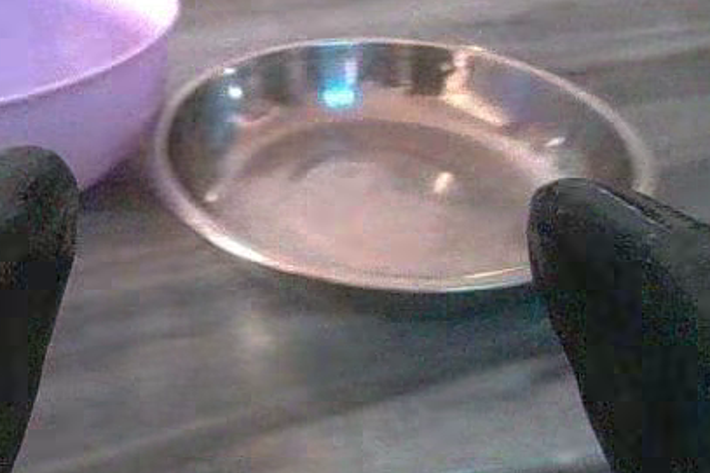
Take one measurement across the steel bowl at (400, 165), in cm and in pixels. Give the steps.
True size: about 15.1 cm
Endpoints: (156, 145), (651, 186)
Size in pixels = sqrt((651 - 156)^2 + (186 - 145)^2) = 497 px
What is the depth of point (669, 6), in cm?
41.7
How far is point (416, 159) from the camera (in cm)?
26.4
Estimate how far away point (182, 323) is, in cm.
20.3
